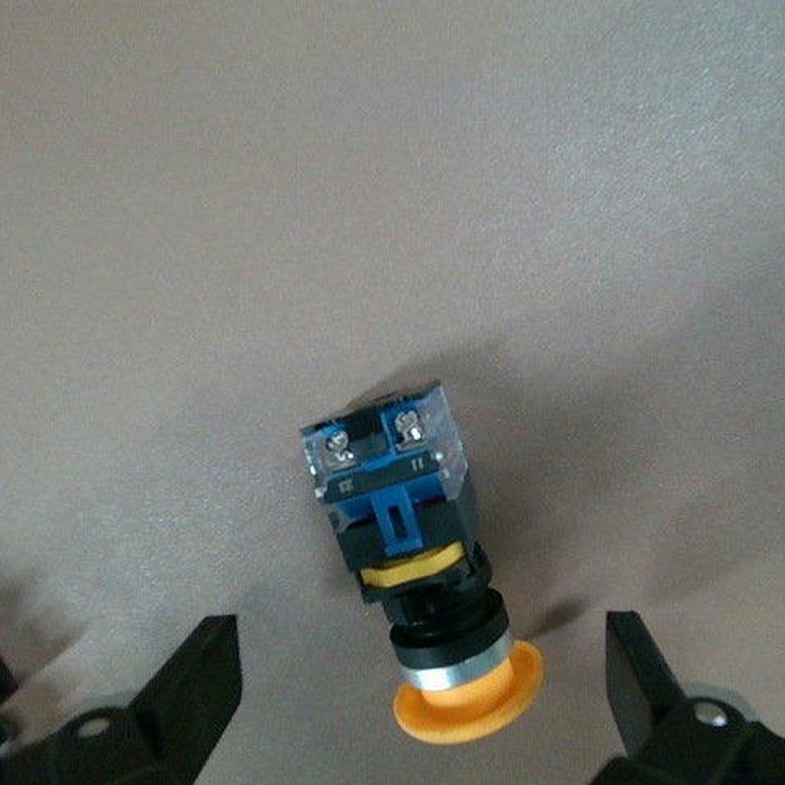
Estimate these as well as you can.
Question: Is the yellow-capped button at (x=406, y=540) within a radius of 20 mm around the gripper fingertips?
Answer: No

